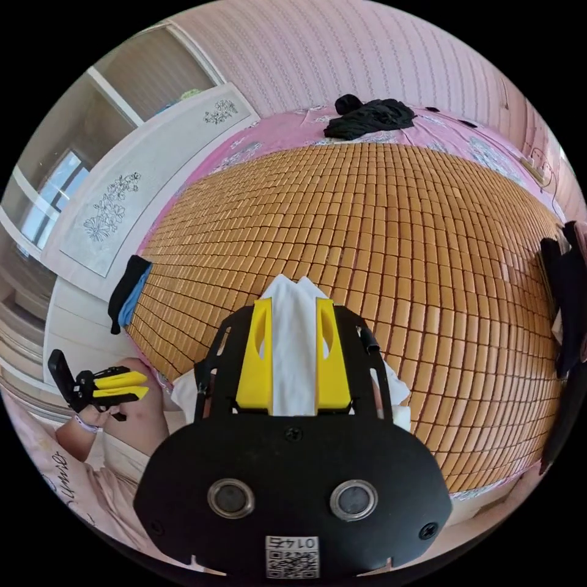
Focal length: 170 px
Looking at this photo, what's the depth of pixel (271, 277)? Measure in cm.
roughly 32.5 cm
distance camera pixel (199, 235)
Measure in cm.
roughly 49.7 cm
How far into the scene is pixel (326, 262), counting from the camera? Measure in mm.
roughly 306 mm
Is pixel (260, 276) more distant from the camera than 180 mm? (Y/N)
Y
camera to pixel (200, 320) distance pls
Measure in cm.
roughly 34.5 cm
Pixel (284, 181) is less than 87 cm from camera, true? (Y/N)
Y
